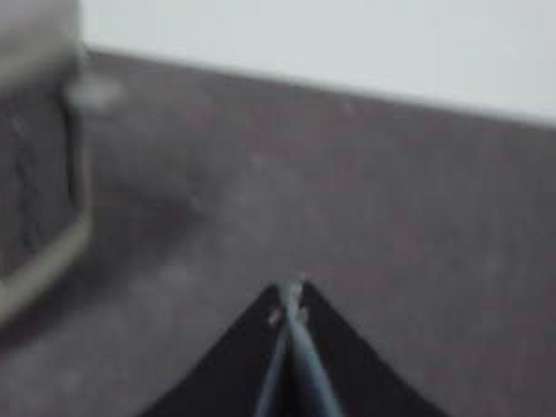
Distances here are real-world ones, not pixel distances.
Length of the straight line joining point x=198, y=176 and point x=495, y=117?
around 307 mm
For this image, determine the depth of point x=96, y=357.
around 457 mm
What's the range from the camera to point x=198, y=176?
around 646 mm
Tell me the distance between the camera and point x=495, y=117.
around 782 mm
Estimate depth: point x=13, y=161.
around 416 mm
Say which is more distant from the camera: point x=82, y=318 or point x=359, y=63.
point x=359, y=63
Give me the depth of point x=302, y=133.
around 727 mm
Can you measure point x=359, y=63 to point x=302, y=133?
around 127 mm
